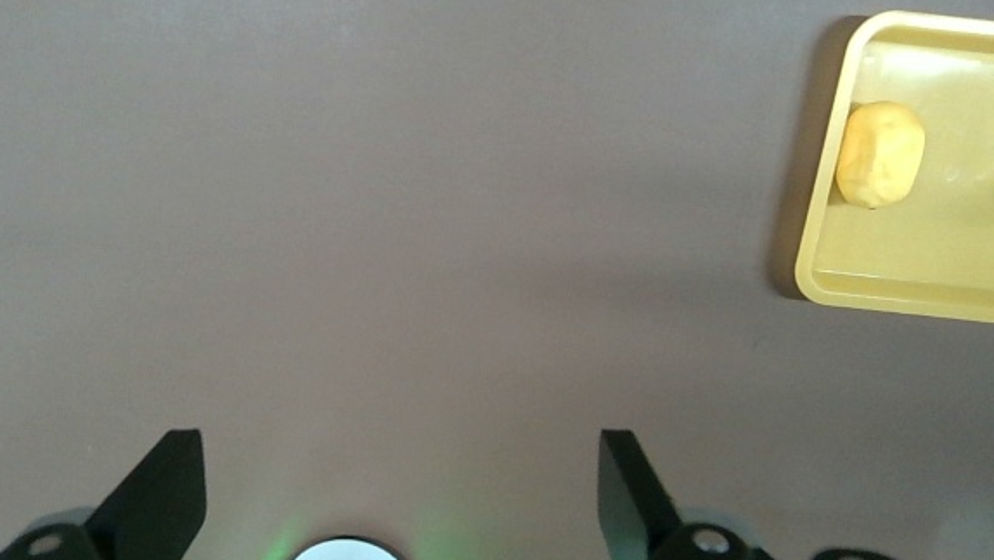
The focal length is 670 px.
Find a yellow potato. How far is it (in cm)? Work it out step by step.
Position in the image: (884, 134)
Edge pixels: (867, 207), (893, 103)
Span in the image = √((893 - 867)² + (207 - 103)²) = 107 px
Real span ≈ 9.1 cm
Distance from the camera = focal length · real span / span in the image = 670 · 9.1 / 107 = 57.0 cm
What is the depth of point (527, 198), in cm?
62.8
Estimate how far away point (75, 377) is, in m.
0.688
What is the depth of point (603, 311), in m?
0.647
